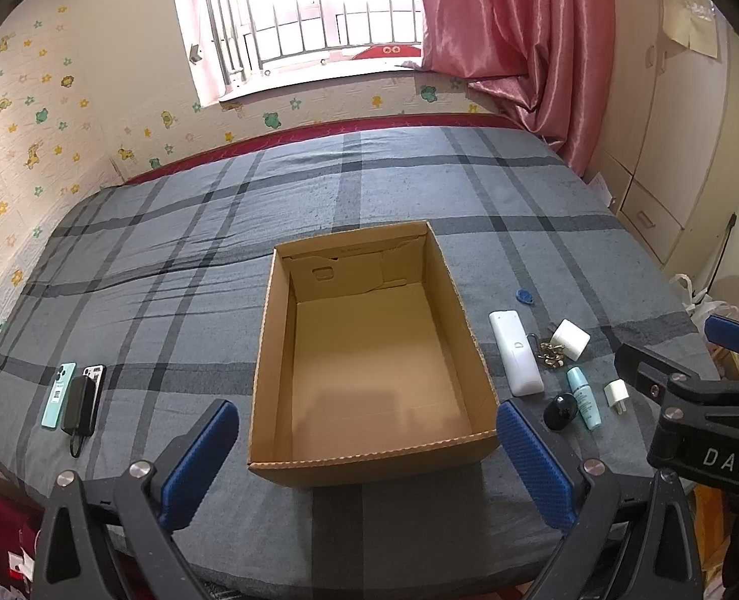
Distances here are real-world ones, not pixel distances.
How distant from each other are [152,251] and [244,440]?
606 millimetres

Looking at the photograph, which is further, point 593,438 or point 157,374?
point 157,374

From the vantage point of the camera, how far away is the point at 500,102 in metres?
1.100

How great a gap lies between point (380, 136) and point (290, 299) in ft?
2.262

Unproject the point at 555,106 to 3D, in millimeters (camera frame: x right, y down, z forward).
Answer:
(768, -810, 935)

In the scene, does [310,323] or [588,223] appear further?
[588,223]

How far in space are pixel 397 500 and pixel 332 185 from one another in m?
0.682

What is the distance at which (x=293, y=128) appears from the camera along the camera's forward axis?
1.229 meters

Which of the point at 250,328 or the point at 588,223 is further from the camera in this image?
the point at 588,223

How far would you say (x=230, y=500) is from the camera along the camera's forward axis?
0.929 ft

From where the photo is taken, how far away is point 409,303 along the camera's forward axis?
0.464 meters

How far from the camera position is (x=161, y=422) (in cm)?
35.7

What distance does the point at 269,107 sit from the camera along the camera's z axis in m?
1.137

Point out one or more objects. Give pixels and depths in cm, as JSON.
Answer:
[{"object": "box", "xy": [370, 347], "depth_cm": 42.3}, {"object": "bed", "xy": [218, 206], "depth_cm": 74.7}]

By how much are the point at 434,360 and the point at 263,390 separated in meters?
0.220

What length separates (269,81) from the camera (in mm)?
1177

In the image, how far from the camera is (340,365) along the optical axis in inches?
16.16

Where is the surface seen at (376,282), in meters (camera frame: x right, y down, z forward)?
(0.010, -0.027, 0.479)
